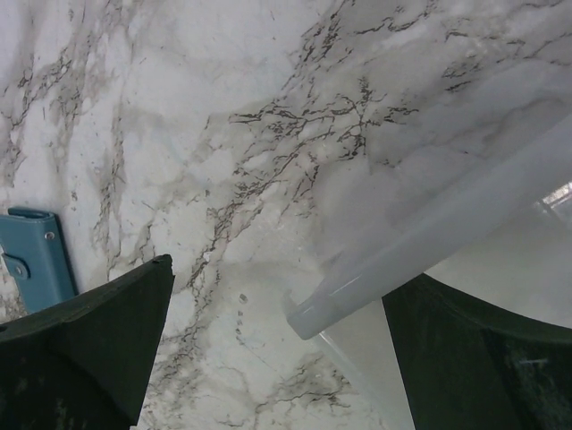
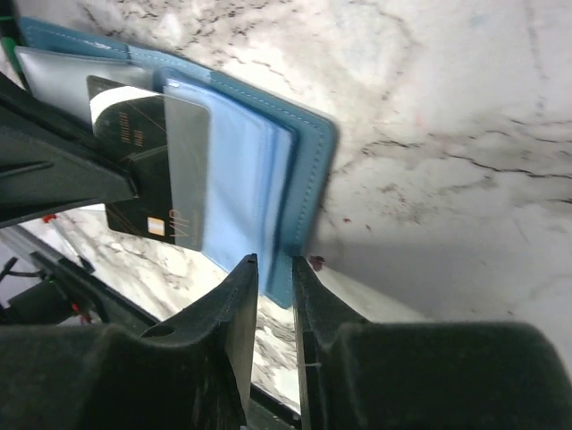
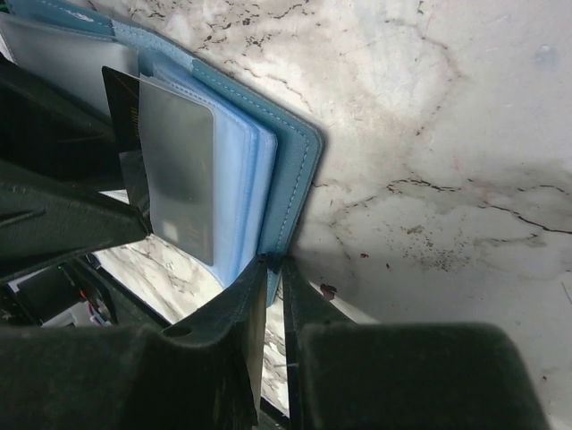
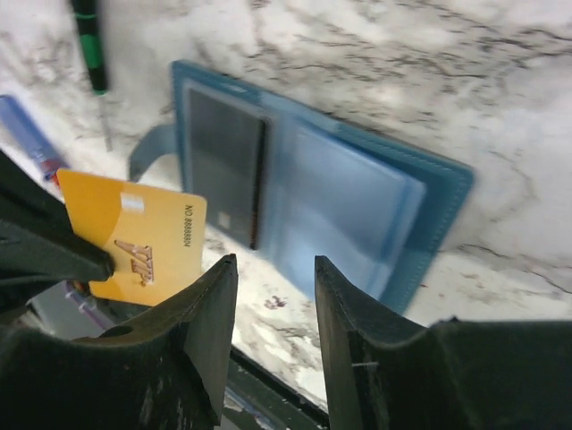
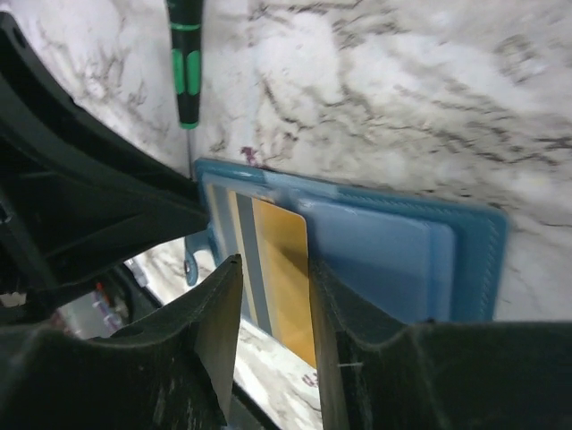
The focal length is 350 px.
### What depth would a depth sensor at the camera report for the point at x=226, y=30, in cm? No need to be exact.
15 cm

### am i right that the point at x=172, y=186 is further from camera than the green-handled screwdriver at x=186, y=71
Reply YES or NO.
YES

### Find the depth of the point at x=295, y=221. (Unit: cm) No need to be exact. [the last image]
16 cm

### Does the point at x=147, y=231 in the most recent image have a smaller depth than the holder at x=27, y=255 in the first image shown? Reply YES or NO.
YES

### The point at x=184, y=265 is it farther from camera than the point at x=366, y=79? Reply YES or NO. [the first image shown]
YES

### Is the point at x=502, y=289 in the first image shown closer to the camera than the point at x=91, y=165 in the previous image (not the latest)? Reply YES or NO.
YES

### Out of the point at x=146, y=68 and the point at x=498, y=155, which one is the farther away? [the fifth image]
The point at x=146, y=68

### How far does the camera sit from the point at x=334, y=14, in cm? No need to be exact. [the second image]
10 cm

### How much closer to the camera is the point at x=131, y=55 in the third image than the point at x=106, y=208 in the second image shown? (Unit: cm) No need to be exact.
5 cm

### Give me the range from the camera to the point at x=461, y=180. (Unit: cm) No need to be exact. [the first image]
15 cm

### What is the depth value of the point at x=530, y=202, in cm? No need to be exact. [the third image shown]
8 cm

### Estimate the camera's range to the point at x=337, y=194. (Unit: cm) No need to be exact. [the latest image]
14 cm

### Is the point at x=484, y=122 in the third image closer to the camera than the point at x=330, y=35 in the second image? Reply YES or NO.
YES

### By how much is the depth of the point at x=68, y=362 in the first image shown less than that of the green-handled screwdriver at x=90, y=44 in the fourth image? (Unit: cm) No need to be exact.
14 cm

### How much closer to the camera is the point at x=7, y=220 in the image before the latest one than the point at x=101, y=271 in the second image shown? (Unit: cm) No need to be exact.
23 cm

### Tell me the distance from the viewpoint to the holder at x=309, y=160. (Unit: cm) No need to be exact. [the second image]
13 cm

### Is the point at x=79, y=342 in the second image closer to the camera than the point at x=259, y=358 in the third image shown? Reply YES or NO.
YES

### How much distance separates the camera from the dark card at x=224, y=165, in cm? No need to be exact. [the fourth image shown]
20 cm

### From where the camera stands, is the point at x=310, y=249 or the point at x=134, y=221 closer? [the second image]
The point at x=310, y=249

